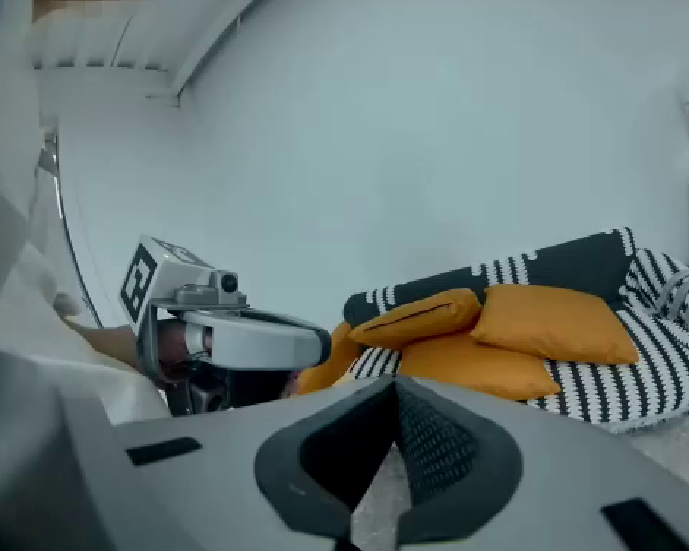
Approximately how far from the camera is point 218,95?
1.351 meters

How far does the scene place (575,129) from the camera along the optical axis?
1.603ft

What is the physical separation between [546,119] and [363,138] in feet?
2.781

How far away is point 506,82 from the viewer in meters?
0.573

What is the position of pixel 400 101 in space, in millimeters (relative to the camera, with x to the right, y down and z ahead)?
(221, -809, 835)

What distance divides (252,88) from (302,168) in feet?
2.385

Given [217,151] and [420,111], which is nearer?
[420,111]

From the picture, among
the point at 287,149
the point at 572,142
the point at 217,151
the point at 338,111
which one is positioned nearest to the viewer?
the point at 572,142

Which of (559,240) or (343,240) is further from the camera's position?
(343,240)

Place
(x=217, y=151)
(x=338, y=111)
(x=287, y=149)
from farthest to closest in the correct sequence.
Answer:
(x=217, y=151)
(x=287, y=149)
(x=338, y=111)

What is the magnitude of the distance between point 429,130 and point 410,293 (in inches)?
31.26

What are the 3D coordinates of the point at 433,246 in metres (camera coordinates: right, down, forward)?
(0.431, -0.144, 1.007)

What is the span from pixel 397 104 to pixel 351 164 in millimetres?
369

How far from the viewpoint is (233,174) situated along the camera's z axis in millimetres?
1507

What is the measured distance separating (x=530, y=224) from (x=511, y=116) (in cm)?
48.7

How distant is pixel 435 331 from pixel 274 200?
4.026 feet

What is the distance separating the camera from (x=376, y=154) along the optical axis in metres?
0.984

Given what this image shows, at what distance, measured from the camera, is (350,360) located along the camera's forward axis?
1.187 meters

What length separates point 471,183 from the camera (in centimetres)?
81.5

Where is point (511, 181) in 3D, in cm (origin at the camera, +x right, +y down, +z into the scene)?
(69.5, -40.8, 72.3)

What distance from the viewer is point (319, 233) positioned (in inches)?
51.65

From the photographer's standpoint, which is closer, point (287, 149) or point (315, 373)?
point (315, 373)

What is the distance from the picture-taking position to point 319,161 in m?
1.148
